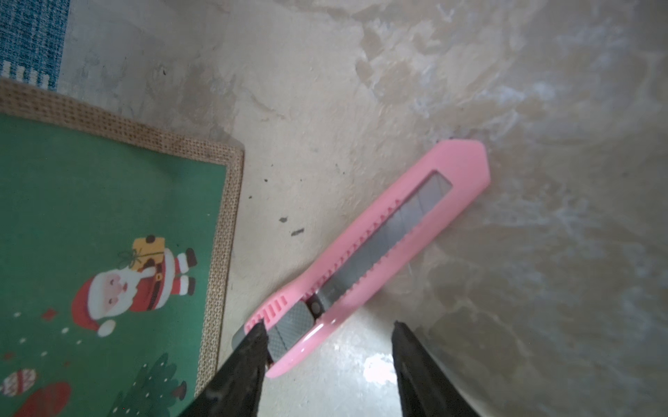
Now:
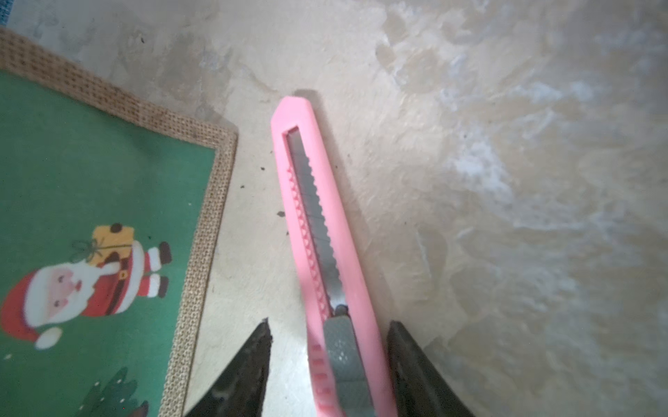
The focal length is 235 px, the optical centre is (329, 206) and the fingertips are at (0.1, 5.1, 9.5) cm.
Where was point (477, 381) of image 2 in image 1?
[455, 367]
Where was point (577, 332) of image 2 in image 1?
[544, 321]
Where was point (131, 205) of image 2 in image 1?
[160, 219]
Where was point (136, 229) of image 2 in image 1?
[167, 239]
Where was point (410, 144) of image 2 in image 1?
[389, 151]
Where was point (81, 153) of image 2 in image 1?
[120, 181]
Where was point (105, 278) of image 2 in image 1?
[145, 280]
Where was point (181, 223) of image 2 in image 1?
[202, 231]
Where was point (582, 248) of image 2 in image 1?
[547, 243]
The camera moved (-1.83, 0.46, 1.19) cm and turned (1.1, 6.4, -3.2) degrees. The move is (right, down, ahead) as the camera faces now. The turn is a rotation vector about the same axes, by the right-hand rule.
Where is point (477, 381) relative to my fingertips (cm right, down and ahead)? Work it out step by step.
In image 1: (455, 367)
Lens distortion: small
With the camera's turn undone = (455, 367) rotated by (-1.1, -6.4, 3.2) degrees = (416, 371)
Disparity in x = 416 − 477 = -61 px
Pixels from centre = 416 − 329 = 87 px
Depth = (focal length × move right − pixels from centre × move ahead) / disparity = (235 × (-1.83) − 87 × 1.19) / (-61) = (-430.05 − 103.53) / (-61) = -533.58 / (-61) = 8.7 cm
Right of the camera ≈ 5.5 cm
Down from the camera ≈ 6.1 cm
From the fingertips = (right, down, depth) − fingertips = (5.5, 6.1, 8.7) − (0.1, 5.1, 9.5) = (5.4, 1.0, -0.8) cm
Between the fingers? no
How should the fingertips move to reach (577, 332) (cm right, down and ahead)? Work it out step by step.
In image 1: (544, 321)
Lens distortion: small
With the camera's turn undone = (544, 321) rotated by (-1.1, -6.4, 3.2) degrees = (496, 327)
Disparity in x = 496 − 577 = -81 px
Pixels from centre = 496 − 329 = 167 px
Depth = (focal length × move right − pixels from centre × move ahead) / disparity = (235 × (-1.83) − 167 × 1.19) / (-81) = (-430.05 − 198.73) / (-81) = -628.78 / (-81) = 7.8 cm
Right of the camera ≈ 8.2 cm
Down from the camera ≈ 3.9 cm
From the fingertips = (right, down, depth) − fingertips = (8.2, 3.9, 7.8) − (0.1, 5.1, 9.5) = (8.1, -1.2, -1.7) cm
Between the fingers? no
